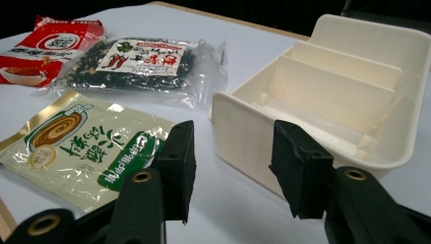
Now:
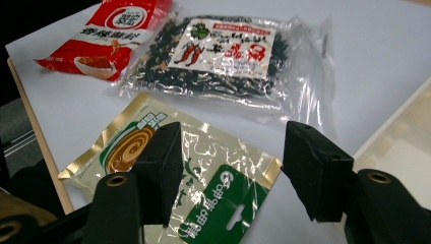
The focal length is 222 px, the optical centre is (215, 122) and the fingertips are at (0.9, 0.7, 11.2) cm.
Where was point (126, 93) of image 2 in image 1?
[56, 91]
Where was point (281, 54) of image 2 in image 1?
[187, 60]
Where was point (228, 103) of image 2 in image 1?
[145, 92]
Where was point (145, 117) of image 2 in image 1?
[73, 107]
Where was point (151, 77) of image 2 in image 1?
[80, 79]
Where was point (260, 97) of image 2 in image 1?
[171, 87]
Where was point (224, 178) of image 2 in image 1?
[139, 140]
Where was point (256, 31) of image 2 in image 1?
[171, 47]
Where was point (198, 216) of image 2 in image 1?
[116, 168]
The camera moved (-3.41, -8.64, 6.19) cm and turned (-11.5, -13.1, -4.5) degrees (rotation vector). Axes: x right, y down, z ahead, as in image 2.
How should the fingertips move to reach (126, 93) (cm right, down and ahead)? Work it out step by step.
Match in image 1: (56, 91)
Lens distortion: small
Without the rotation = (56, 91) rotated by (11.5, 13.1, 4.5) degrees = (122, 41)
Shift in y = 41 - 93 = -52 px
Pixels from centre = 41 - 122 = -81 px
Depth = (focal length * move down - pixels from centre * move ahead) / shift = (222 * (-8.64) - (-81) * 6.19) / (-52) = (-1918.08 - (-501.39)) / (-52) = -1416.69 / (-52) = 27.2 cm
Right of the camera = (x - centre x) * depth / focal length = (126 - 215) * 27.2 / 222 = -10.9 cm
Down from the camera = (y - centre y) * depth / focal length = (93 - 122) * 27.2 / 222 = -3.6 cm
Offset = (right, down, depth) - fingertips = (-10.9, -3.6, 27.2) - (0.9, 0.7, 11.2) = (-11.8, -4.3, 16.0) cm
Between the fingers? no
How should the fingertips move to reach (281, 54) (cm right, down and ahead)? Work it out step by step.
Match in image 1: (187, 60)
Lens distortion: small
Without the rotation = (187, 60) rotated by (11.5, 13.1, 4.5) degrees = (245, 8)
Shift in y = 8 - 54 = -46 px
Pixels from centre = 8 - 122 = -114 px
Depth = (focal length * move down - pixels from centre * move ahead) / shift = (222 * (-8.64) - (-114) * 6.19) / (-46) = (-1918.08 - (-705.66)) / (-46) = -1212.42 / (-46) = 26.4 cm
Right of the camera = (x - centre x) * depth / focal length = (281 - 215) * 26.4 / 222 = 7.8 cm
Down from the camera = (y - centre y) * depth / focal length = (54 - 122) * 26.4 / 222 = -8.1 cm
Offset = (right, down, depth) - fingertips = (7.8, -8.1, 26.4) - (0.9, 0.7, 11.2) = (6.9, -8.8, 15.2) cm
Between the fingers? no
